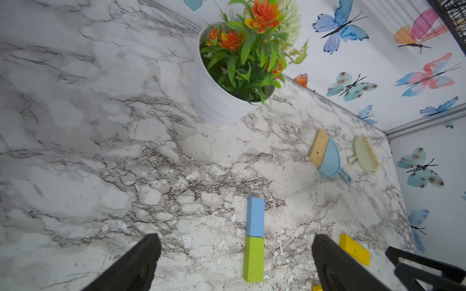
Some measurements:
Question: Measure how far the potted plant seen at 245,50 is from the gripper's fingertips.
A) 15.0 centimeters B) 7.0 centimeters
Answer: A

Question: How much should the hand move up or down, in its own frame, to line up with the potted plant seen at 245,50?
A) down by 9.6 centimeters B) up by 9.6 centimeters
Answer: B

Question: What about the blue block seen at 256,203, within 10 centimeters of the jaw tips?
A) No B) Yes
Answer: A

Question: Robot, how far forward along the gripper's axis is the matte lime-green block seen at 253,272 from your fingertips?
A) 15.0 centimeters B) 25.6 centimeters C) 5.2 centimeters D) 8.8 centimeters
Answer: D

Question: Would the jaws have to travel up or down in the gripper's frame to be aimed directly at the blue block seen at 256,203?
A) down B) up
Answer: A

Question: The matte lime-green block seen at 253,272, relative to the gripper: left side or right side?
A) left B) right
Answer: B

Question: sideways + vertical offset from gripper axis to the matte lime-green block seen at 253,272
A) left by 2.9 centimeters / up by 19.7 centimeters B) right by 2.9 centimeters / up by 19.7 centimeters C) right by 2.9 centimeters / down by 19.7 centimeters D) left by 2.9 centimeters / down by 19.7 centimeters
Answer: C

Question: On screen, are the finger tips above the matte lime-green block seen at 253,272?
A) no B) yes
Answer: B

